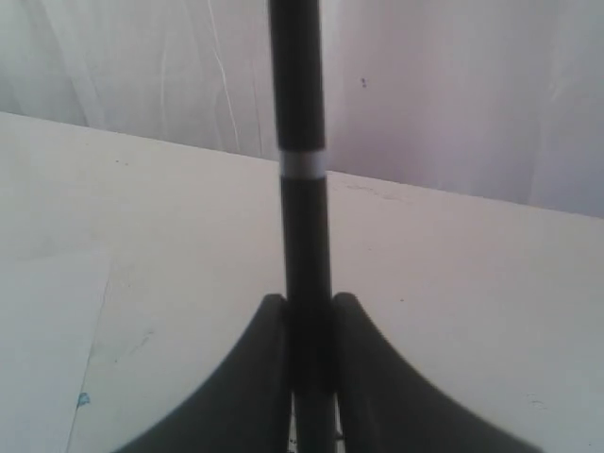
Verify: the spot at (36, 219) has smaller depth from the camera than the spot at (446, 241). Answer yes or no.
no
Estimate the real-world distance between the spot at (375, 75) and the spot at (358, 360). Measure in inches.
22.3 inches
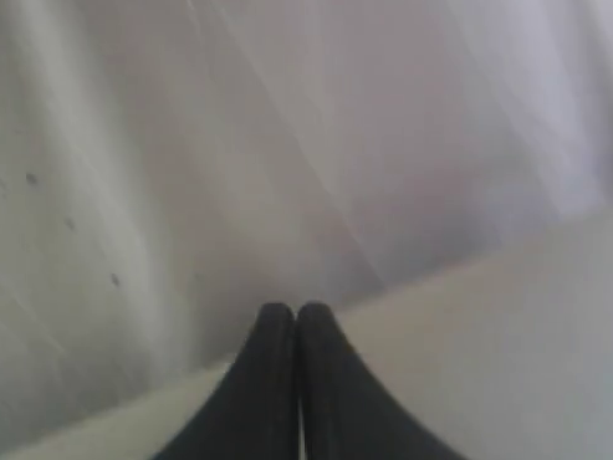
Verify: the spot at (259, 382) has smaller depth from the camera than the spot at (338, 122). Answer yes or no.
yes
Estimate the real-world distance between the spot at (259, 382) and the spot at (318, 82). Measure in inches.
26.9 inches
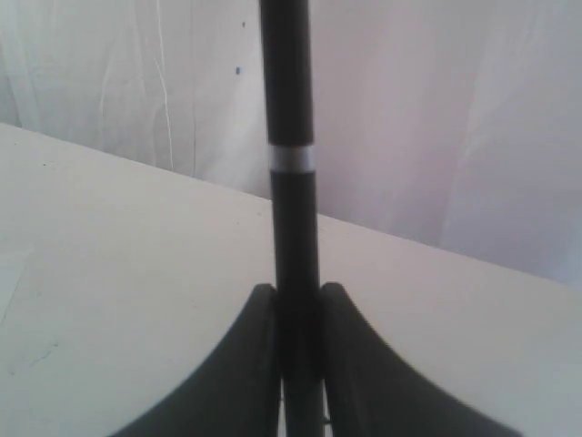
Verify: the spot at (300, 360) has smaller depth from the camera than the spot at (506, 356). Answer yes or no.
yes
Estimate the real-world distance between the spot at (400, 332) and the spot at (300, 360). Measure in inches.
13.0 inches
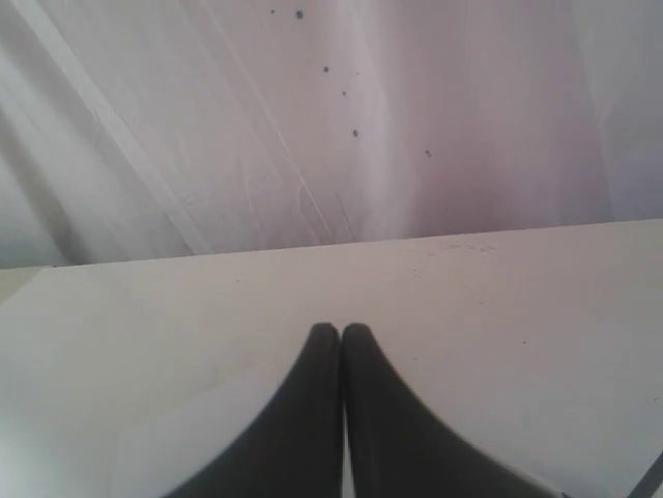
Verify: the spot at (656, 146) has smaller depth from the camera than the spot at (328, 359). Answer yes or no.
no
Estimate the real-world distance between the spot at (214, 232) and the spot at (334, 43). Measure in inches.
20.6 inches
